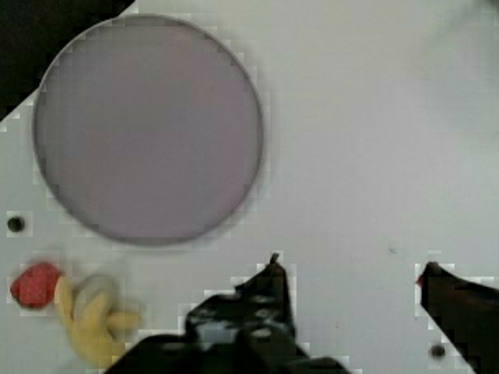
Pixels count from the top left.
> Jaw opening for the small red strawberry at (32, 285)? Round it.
The real-world width of the small red strawberry at (32, 285) is close to 5cm.
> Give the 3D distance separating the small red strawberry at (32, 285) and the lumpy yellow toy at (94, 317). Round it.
In the real scene, the small red strawberry at (32, 285) and the lumpy yellow toy at (94, 317) are separated by 8cm, point to point.
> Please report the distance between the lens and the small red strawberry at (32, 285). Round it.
The distance from the camera to the small red strawberry at (32, 285) is 54cm.
